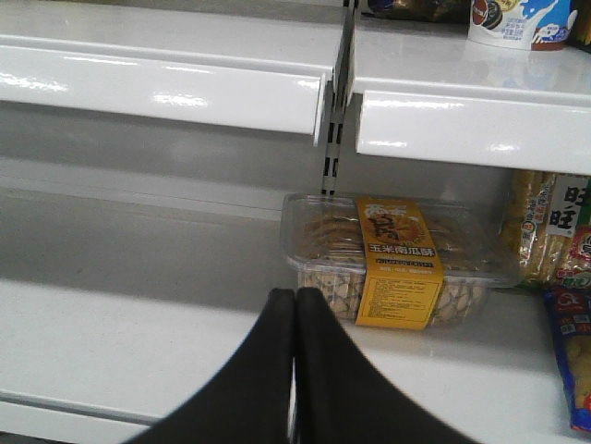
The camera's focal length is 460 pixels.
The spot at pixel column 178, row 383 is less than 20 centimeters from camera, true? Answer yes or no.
no
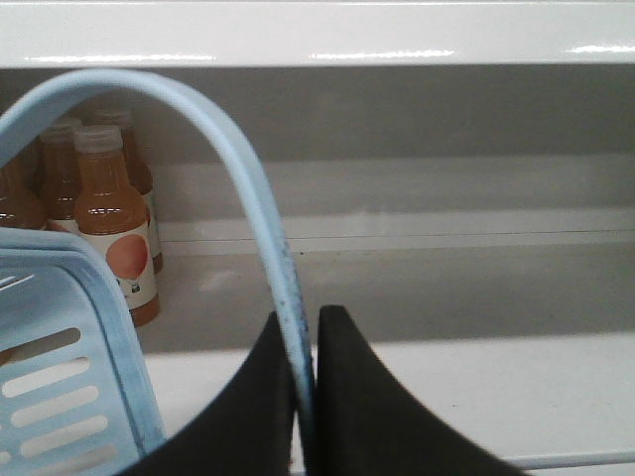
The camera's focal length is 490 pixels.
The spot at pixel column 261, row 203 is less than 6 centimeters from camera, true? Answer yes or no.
no
